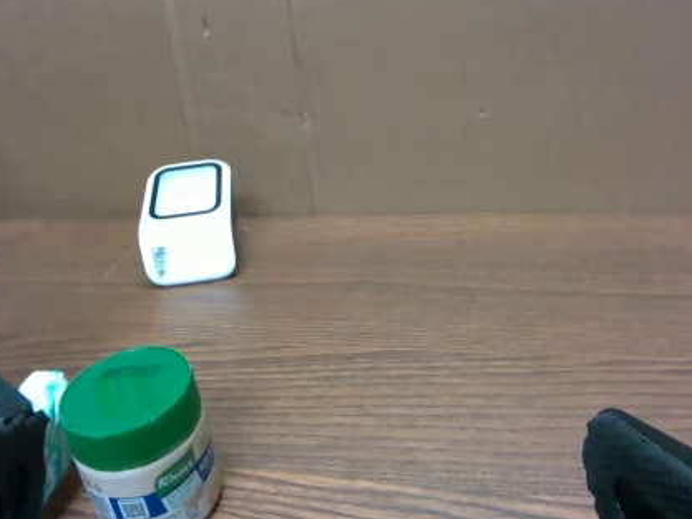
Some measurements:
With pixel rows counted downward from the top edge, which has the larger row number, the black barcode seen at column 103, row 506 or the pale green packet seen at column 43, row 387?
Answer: the black barcode
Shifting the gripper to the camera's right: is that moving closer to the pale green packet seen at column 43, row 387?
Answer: no
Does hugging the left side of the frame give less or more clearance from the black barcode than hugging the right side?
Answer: less
